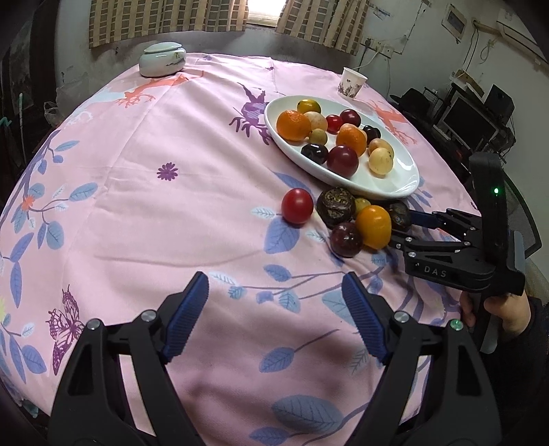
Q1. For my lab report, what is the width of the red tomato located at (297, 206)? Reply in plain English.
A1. 3.0 cm or so.

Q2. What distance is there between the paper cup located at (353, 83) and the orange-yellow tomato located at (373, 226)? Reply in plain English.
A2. Close to 46.7 cm.

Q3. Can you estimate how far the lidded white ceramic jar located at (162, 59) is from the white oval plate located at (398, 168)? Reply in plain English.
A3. The distance is about 58.8 cm.

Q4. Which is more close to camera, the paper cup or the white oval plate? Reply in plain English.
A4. Should be the white oval plate.

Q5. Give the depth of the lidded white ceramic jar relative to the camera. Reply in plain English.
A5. About 36.4 cm from the camera.

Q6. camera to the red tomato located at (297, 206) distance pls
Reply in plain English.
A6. Estimated at 18.5 cm.

